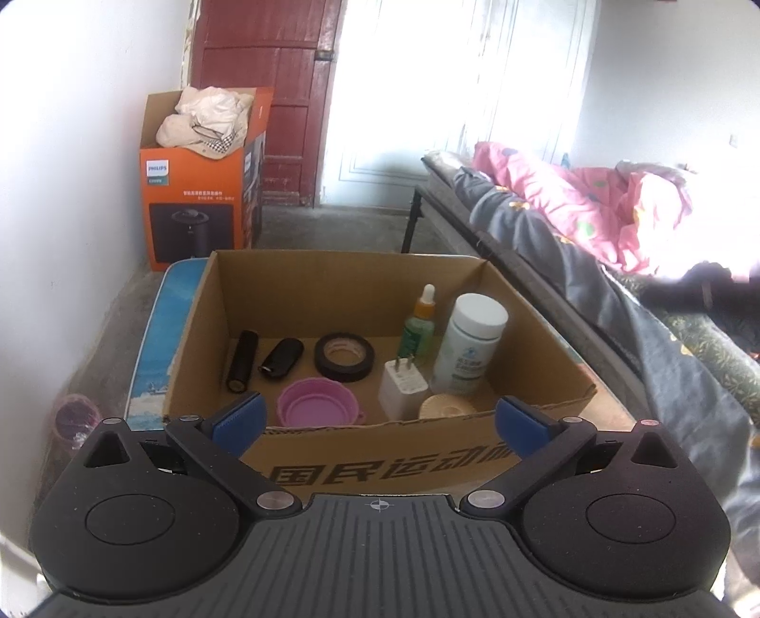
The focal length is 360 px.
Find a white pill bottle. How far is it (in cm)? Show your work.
Position in the image: (468, 342)
Edges: (442, 338), (493, 356)
Apparent size = sqrt((493 - 442)**2 + (356 - 338)**2) = 54 px
Real size ~ 5.0 cm
Depth = focal length * real size / apparent size = 360 * 5.0 / 54 = 33.3 cm
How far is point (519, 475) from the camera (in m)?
0.07
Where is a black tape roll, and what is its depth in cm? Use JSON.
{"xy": [343, 357], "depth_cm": 37.7}
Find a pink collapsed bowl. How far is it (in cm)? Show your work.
Position in the image: (317, 408)
Edges: (277, 404), (357, 400)
Apparent size = sqrt((357 - 277)**2 + (404 - 400)**2) = 80 px
Real size ~ 7.1 cm
Depth = focal length * real size / apparent size = 360 * 7.1 / 80 = 31.9 cm
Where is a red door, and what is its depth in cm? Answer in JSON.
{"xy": [289, 79], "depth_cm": 153.5}
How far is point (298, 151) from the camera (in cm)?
179.5
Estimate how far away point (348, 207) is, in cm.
206.7
